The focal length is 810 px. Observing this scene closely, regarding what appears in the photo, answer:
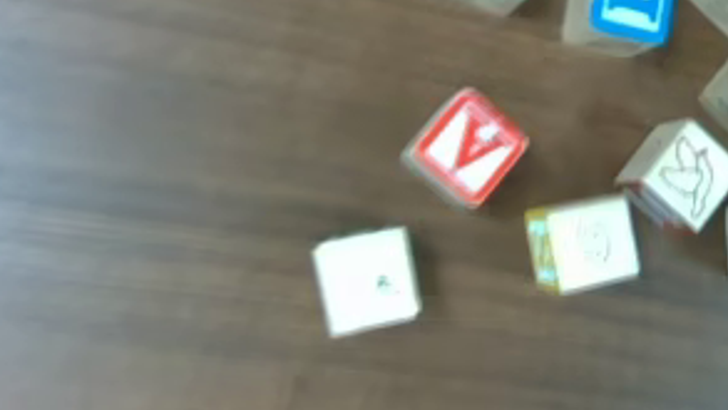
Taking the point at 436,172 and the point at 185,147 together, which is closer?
the point at 436,172

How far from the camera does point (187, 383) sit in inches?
11.70

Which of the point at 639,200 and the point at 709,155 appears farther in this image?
the point at 639,200

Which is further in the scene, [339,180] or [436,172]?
[339,180]

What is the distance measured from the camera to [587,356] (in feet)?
1.006

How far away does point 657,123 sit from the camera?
0.308 meters

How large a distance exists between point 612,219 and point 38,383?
0.205 m

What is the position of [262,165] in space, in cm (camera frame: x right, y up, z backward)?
(-3.5, 1.4, -29.9)

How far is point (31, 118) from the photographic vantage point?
11.59 inches

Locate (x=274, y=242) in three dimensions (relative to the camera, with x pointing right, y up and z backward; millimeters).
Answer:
(-31, -14, -299)

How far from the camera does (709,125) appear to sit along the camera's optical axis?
0.309m

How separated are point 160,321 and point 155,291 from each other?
11mm

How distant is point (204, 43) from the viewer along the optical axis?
0.298 metres

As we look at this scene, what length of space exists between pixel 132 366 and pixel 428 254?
11.0 centimetres

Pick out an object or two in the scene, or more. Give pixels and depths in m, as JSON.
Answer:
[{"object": "letter cubes", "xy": [679, 172], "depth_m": 0.278}]

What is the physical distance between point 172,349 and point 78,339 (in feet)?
0.101

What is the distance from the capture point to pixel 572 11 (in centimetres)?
29.7

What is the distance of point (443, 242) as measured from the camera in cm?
30.3
